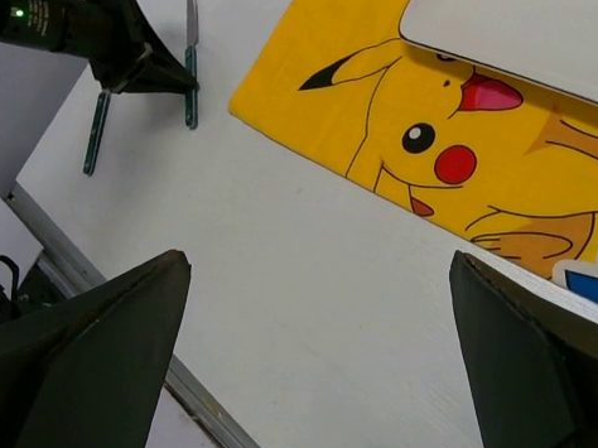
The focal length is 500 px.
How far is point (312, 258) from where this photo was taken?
451 mm

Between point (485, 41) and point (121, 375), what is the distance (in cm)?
39.0

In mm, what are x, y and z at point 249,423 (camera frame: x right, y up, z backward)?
(-43, -174, -440)

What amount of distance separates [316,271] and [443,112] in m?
0.180

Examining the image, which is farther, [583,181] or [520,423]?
[583,181]

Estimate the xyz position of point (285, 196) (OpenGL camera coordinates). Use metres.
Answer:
(-0.012, 0.027, -0.486)

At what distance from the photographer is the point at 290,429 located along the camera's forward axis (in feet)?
1.371

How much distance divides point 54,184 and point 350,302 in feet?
1.577

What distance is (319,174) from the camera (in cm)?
47.1

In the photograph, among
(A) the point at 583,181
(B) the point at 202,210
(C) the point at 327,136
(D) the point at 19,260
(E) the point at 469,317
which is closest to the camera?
(E) the point at 469,317

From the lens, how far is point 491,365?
0.110 m

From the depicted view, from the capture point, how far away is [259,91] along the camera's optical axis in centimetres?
54.2

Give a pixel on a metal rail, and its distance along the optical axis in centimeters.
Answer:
(207, 423), 46.1 centimeters

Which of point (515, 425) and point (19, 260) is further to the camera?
point (19, 260)

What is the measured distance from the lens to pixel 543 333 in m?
0.083

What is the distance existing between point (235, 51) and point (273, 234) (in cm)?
24.0

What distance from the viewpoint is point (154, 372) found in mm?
128

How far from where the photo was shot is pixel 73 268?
62.4 cm
